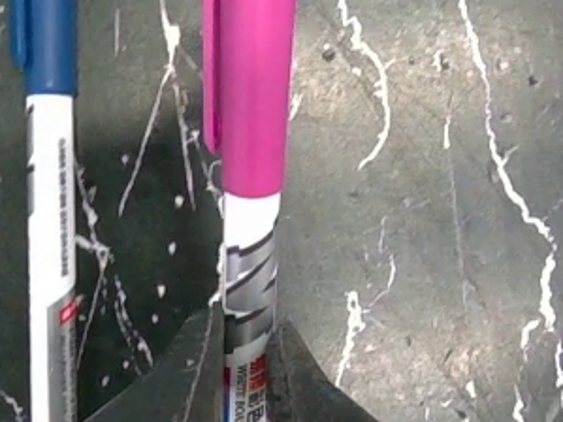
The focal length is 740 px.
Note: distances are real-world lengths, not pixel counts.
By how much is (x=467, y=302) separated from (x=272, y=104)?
86 mm

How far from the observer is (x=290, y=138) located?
0.576 feet

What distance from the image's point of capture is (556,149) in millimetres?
182

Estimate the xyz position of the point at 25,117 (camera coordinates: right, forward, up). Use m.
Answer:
(-0.059, 0.168, 0.021)

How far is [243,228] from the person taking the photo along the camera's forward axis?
0.428 feet

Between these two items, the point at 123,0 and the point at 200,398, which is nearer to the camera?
the point at 200,398

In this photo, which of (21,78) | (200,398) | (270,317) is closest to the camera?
(200,398)

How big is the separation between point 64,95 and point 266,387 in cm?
7.7

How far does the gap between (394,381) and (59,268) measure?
0.280ft

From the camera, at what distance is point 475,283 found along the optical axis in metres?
0.183

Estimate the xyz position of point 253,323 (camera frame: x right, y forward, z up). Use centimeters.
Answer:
(-0.5, 14.1, -2.1)

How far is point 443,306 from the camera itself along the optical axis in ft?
0.600

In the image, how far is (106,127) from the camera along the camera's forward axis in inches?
6.72

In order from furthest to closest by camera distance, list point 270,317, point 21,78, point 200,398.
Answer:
point 21,78 > point 270,317 > point 200,398

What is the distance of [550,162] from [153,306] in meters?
0.102

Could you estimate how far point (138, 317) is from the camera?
0.175 meters

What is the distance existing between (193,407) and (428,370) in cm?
10.1

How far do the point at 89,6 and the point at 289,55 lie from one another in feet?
0.220

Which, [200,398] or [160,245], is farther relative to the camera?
[160,245]

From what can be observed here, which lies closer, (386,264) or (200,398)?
(200,398)

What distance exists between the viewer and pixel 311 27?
0.570ft

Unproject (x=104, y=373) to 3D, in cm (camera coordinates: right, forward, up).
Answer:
(-4.3, 17.6, -3.9)

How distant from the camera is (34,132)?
0.160 m
